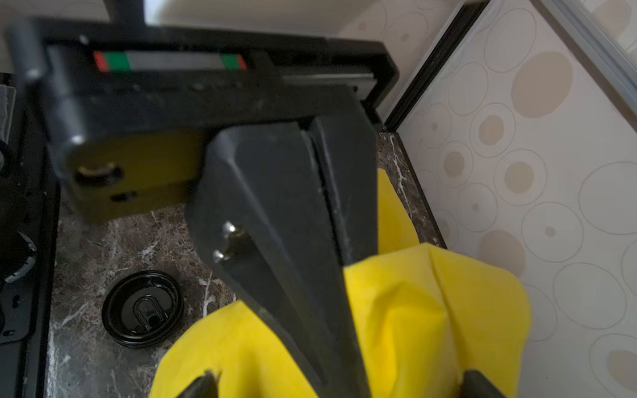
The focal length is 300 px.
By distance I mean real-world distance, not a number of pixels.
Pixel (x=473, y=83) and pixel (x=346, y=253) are 0.72 meters apart.
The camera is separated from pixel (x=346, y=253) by 0.08 meters.
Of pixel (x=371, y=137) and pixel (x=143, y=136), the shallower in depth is pixel (x=143, y=136).
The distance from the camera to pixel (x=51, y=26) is 0.06 meters.
